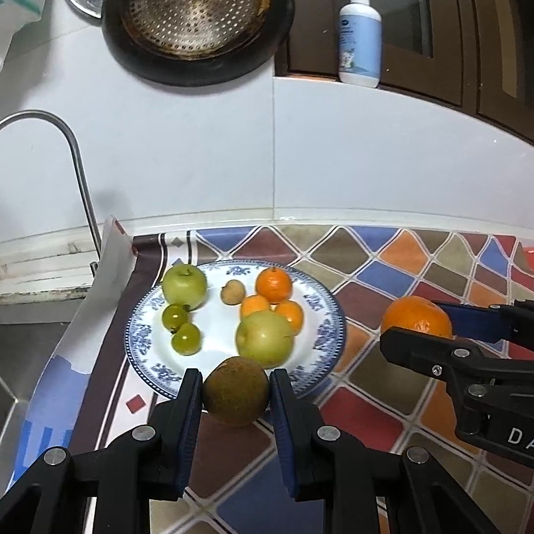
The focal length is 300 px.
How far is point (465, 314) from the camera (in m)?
0.13
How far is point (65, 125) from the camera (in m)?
0.23
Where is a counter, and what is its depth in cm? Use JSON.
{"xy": [410, 282], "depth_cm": 35.6}
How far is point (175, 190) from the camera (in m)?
0.38
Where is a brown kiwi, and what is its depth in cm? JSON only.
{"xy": [237, 397], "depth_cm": 10.8}
